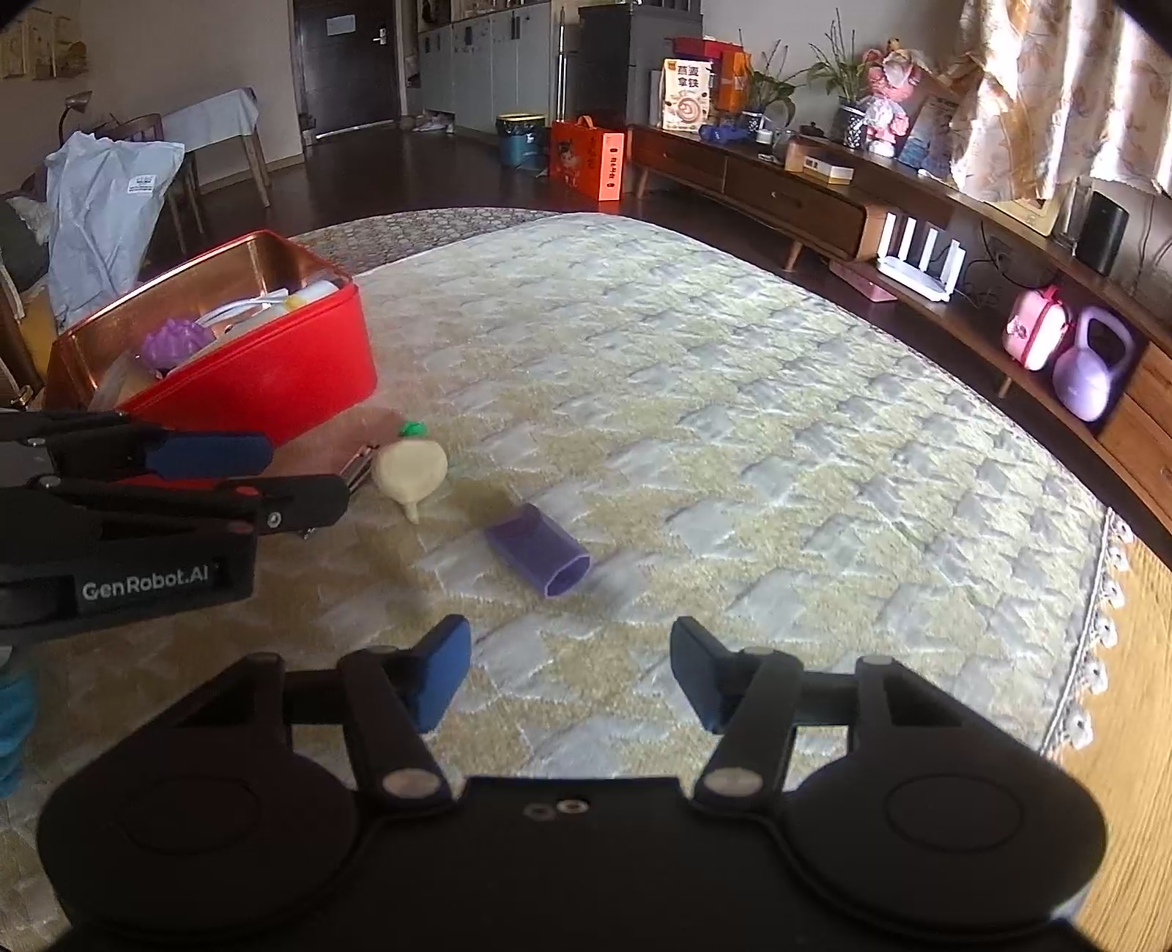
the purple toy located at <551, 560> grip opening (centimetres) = 2.2
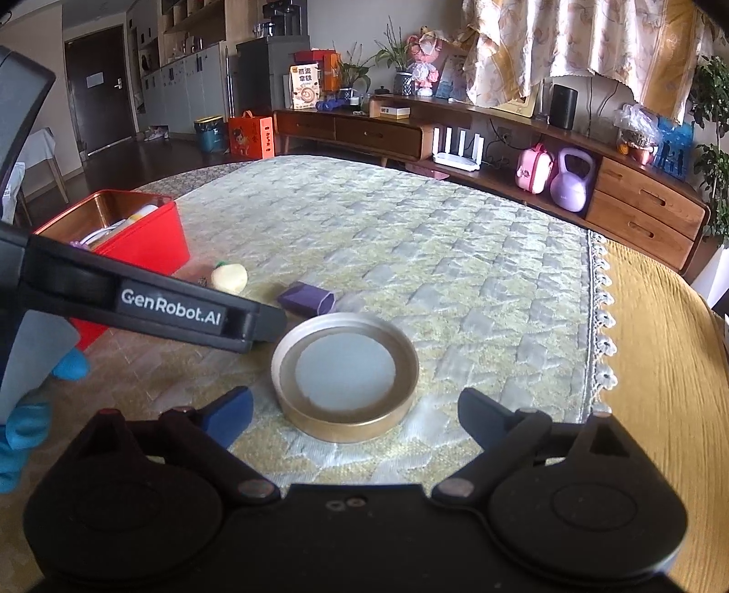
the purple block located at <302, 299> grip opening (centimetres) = 2.3
